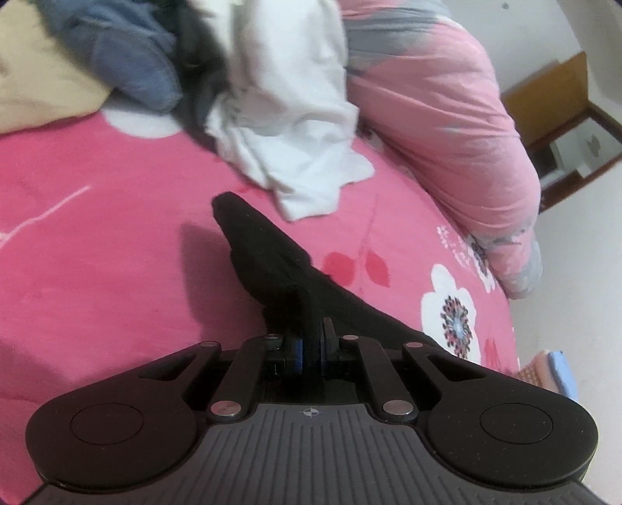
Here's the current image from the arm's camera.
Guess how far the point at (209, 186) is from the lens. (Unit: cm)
23 centimetres.
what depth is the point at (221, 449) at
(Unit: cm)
5 centimetres.
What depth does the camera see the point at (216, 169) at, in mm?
246 millimetres.
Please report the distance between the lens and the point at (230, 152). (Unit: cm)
25 centimetres.
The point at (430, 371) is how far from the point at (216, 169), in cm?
24 centimetres.
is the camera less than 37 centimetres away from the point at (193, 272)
Yep.
